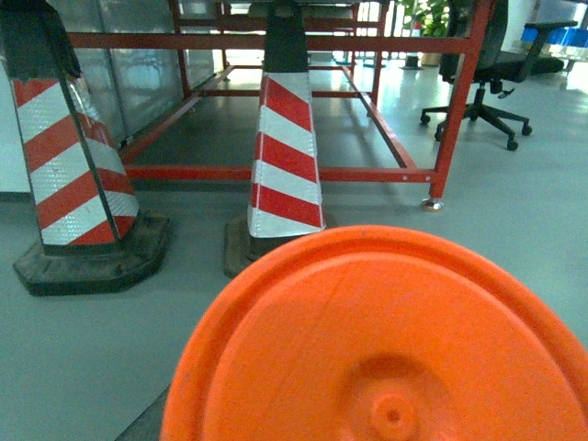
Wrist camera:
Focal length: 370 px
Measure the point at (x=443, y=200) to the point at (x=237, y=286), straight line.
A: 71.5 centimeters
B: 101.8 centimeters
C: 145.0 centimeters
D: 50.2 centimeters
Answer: C
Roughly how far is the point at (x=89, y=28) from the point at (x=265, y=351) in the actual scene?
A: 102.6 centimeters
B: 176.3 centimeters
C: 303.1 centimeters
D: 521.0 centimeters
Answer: B
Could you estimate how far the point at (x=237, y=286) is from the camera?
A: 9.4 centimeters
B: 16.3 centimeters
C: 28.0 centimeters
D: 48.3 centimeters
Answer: A
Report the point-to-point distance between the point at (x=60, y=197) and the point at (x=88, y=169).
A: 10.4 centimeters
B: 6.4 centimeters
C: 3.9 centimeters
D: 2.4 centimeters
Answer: A
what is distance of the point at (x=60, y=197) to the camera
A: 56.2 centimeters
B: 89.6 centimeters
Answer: B
